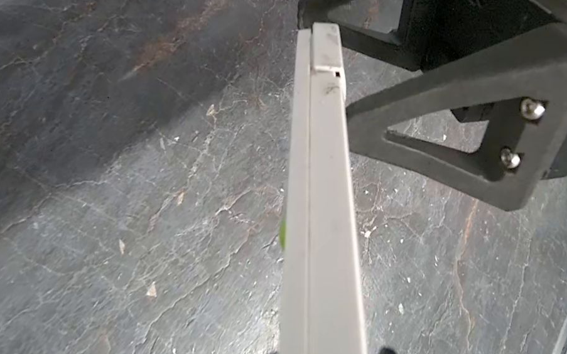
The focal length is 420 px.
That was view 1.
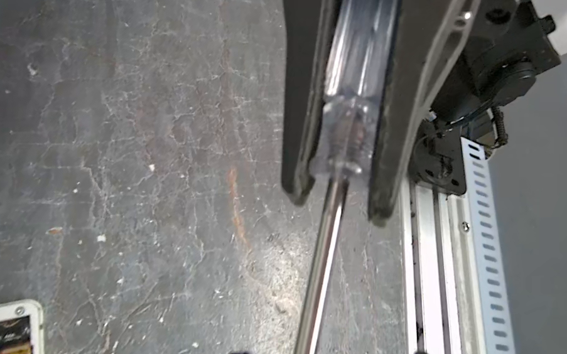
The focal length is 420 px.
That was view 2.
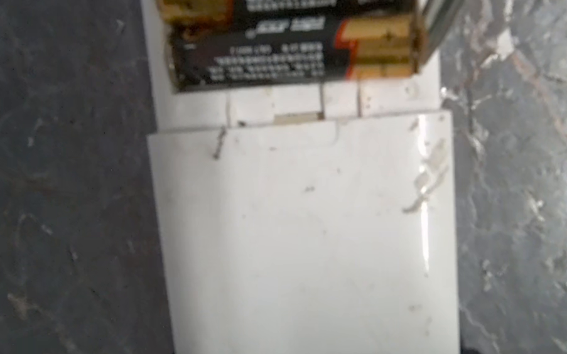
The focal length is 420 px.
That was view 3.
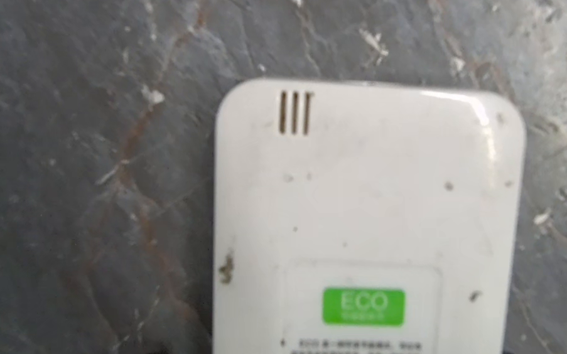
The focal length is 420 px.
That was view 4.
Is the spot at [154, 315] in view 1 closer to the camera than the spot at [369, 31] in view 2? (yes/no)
no

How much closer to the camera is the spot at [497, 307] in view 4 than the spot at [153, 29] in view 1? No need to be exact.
146 millimeters

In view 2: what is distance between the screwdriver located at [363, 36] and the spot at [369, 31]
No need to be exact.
2 millimeters

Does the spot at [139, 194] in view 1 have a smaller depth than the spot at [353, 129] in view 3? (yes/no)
no

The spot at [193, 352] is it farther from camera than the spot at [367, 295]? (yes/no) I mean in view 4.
yes

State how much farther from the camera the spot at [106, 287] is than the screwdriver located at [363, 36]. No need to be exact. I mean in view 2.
171 millimeters

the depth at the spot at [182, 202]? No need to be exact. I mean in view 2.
302 millimeters

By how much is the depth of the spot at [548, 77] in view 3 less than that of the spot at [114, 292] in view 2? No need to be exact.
186 millimeters

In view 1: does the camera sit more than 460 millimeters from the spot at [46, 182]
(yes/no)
no

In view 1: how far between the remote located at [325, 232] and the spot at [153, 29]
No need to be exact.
177 millimeters

